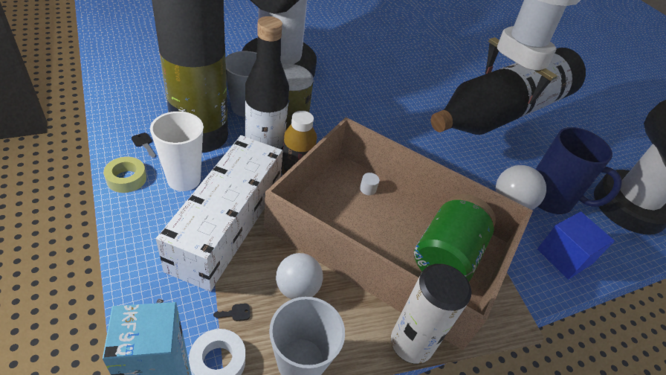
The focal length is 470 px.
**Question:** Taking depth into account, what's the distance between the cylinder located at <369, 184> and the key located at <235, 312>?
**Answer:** Approx. 270 mm

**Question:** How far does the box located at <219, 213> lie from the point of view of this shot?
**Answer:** Approx. 564 mm

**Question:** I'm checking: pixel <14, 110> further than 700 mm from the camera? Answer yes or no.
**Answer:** Yes

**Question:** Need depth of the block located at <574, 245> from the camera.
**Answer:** Approx. 630 mm

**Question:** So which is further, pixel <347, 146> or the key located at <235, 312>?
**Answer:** Pixel <347, 146>

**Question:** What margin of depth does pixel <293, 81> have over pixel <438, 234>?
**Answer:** Approx. 103 mm

